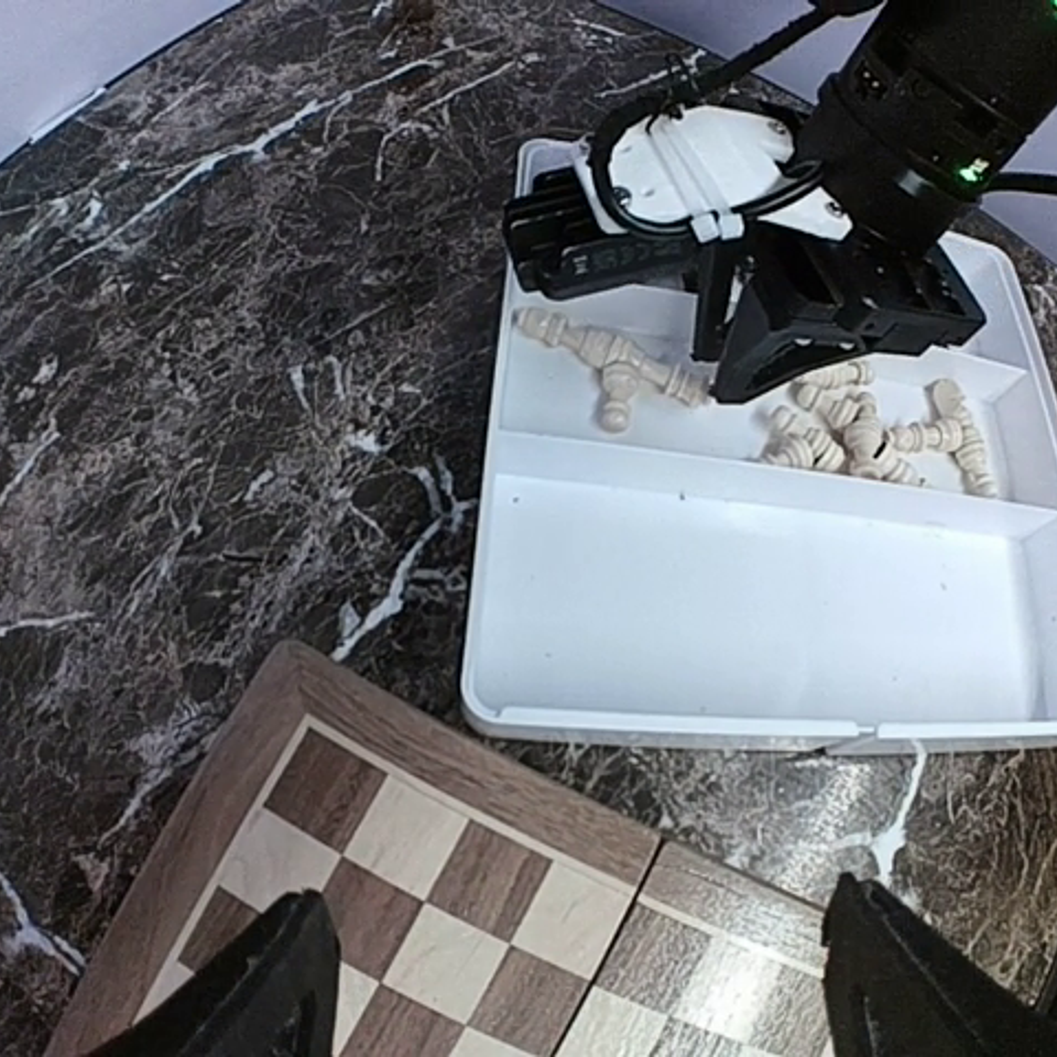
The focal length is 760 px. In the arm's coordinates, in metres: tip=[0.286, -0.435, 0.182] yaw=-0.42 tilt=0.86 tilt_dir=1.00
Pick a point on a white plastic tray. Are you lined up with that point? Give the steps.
White plastic tray: pixel (679, 593)
Going straight down, the gripper lands at: (503, 891)
Gap right in the picture ≈ 0.068 m
Gap up in the picture ≈ 0.109 m
Picture right, in the arm's axes = (cos(yaw), sin(yaw)) = (cos(-0.42), sin(-0.42)) = (0.913, -0.408)
Picture up, in the arm's axes = (-sin(yaw), cos(yaw)) = (0.408, 0.913)
Move = gap right * picture right + gap up * picture up = 0.068 * (0.913, -0.408) + 0.109 * (0.408, 0.913) = (0.107, 0.072) m
Target = tip + move = (0.286, -0.435) + (0.107, 0.072) = (0.393, -0.363) m
Length of the move = sqrt(0.107^2 + 0.072^2) = 0.129 m
Lined up (within 0.02 m)? 0.129 >= 0.02, so no
